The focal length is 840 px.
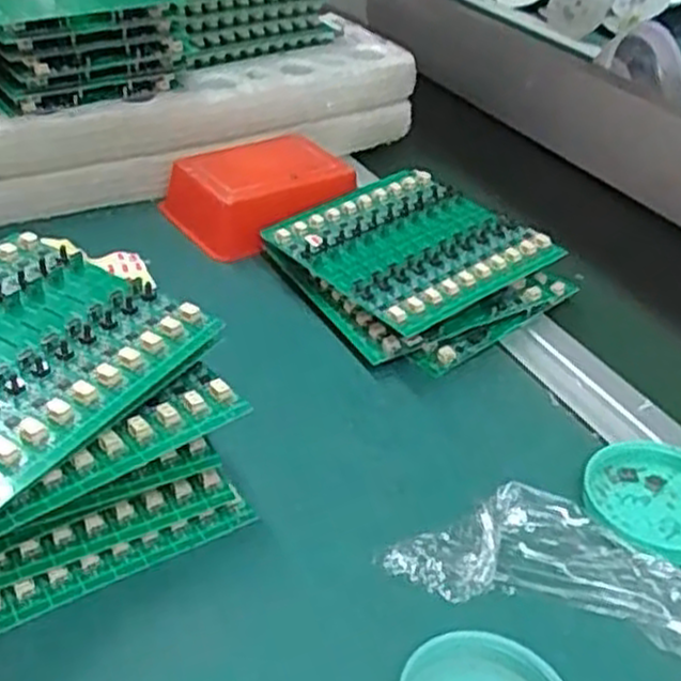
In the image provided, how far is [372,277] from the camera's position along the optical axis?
0.499 m

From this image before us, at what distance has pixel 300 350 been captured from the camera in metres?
0.493

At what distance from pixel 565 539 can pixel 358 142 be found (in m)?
0.417

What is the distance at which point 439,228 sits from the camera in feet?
1.834

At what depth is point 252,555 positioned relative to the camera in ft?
1.236

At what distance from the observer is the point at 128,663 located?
32.6 centimetres

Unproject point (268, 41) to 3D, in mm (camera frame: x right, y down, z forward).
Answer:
(-60, -252, 695)

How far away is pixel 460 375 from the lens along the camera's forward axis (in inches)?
19.57

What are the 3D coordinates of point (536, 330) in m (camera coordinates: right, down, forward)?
(0.120, -0.007, 0.532)

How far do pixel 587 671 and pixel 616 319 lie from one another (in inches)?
11.02

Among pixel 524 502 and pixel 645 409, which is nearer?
pixel 524 502

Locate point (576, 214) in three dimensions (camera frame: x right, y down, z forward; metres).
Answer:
(0.185, -0.100, 0.679)

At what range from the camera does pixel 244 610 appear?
352 millimetres

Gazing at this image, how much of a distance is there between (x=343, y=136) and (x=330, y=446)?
0.345 meters

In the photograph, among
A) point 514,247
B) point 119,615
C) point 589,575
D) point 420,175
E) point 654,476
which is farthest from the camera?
point 420,175

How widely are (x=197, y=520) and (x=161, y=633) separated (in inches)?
2.15

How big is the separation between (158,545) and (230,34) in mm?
454

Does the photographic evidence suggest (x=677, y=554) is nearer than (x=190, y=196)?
Yes

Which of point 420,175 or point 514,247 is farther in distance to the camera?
point 420,175

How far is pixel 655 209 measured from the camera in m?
0.664

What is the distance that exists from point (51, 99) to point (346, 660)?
1.366 feet

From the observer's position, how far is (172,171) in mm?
603

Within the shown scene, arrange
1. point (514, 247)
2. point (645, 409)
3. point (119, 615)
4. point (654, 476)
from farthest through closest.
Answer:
point (514, 247)
point (645, 409)
point (654, 476)
point (119, 615)
